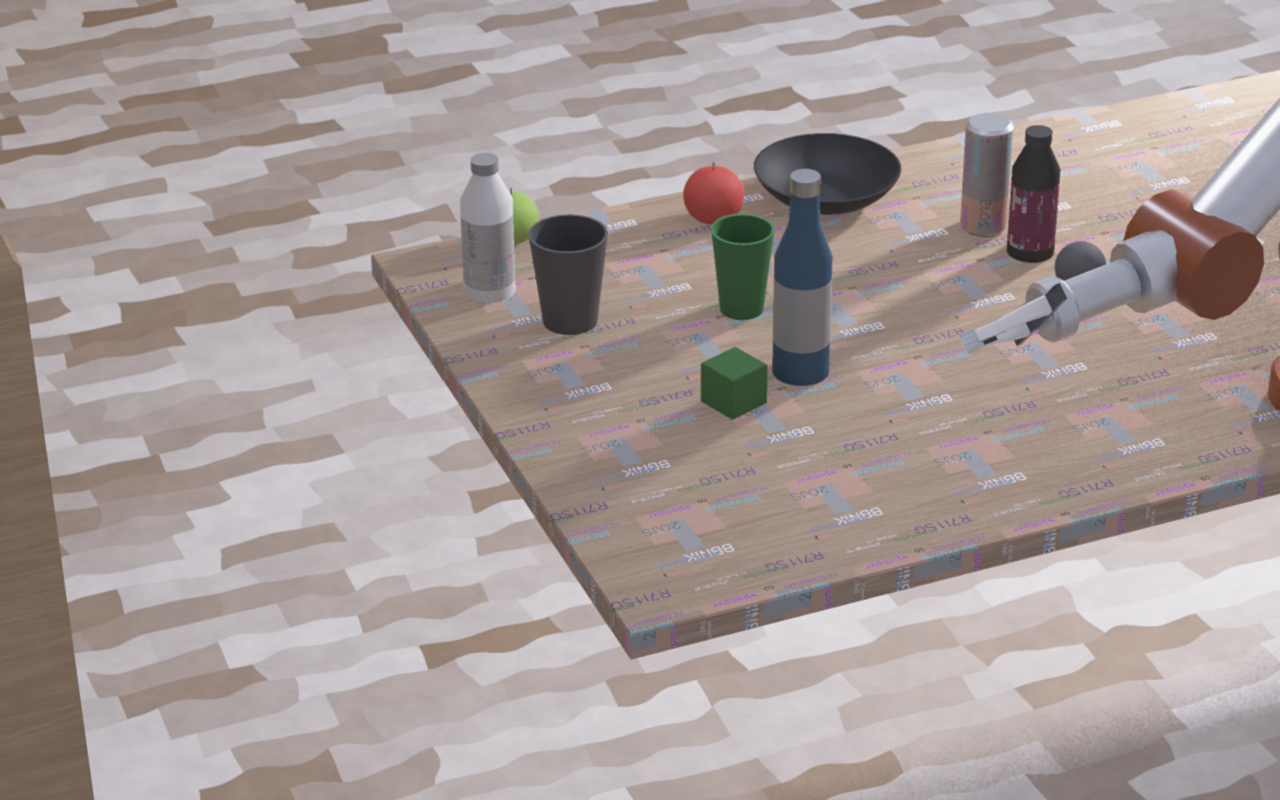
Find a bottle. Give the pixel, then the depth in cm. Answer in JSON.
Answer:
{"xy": [487, 233], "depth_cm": 319.0}

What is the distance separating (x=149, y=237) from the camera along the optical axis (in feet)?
17.039

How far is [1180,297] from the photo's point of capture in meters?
2.776

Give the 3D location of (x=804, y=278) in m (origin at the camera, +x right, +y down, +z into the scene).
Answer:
(0.167, -0.124, 3.019)

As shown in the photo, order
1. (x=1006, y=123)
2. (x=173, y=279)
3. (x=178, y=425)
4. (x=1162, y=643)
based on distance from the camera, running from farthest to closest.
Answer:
(x=173, y=279), (x=178, y=425), (x=1162, y=643), (x=1006, y=123)

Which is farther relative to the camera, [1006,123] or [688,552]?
[1006,123]

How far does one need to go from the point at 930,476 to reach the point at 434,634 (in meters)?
1.417

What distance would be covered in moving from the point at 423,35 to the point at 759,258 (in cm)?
283.6

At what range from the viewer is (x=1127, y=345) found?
124.09 inches

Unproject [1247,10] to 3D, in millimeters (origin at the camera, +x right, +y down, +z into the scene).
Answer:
(1217, -781, 5949)

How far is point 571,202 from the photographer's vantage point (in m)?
5.290

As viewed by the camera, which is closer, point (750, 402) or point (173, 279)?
point (750, 402)

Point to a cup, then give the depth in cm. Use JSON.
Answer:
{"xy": [742, 263], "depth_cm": 315.5}

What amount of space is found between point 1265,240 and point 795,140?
1.815ft

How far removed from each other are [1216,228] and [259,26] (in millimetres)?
3465

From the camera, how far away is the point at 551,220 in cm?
317.6

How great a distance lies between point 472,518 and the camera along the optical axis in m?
4.455

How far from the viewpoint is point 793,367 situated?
3.077 m

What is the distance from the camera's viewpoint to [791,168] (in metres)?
3.467
